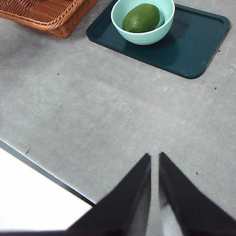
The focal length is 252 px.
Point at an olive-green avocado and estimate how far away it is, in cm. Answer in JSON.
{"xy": [142, 18], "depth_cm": 46.3}
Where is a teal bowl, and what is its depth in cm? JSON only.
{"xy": [161, 1], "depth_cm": 49.6}
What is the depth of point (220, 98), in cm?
43.0
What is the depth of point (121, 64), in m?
0.494
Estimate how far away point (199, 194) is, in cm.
8.3
